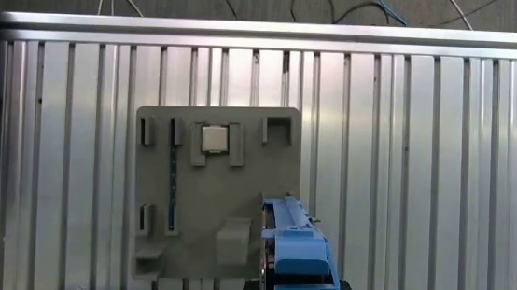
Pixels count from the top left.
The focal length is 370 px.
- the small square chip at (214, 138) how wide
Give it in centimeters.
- The small square chip at (214, 138): about 3.2 cm.
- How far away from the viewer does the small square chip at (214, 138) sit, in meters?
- 0.463 m.
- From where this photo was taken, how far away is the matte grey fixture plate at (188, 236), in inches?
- It's 18.5 in away.
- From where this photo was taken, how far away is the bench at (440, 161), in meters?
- Somewhere near 0.486 m.
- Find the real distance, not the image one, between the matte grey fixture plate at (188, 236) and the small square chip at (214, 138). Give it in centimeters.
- The distance is about 12.8 cm.
